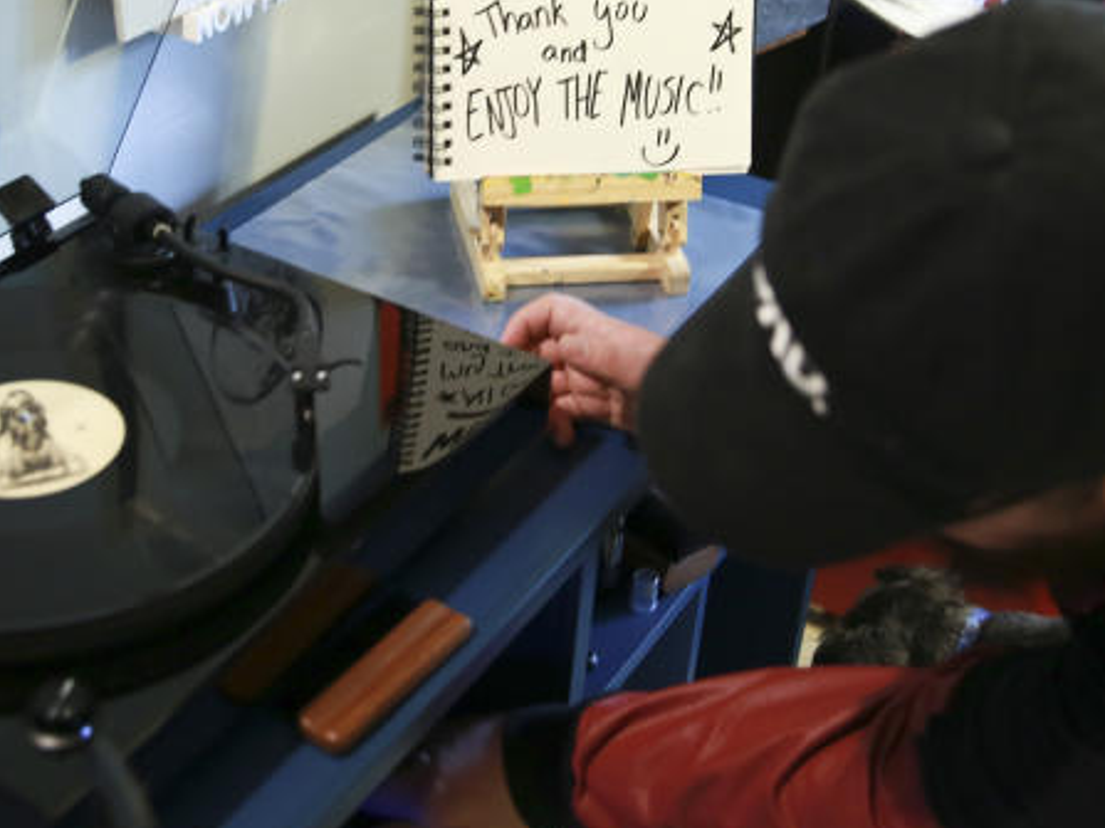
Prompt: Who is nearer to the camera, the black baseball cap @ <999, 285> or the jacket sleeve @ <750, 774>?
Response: the black baseball cap

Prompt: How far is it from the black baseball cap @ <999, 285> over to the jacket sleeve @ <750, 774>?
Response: 0.380m

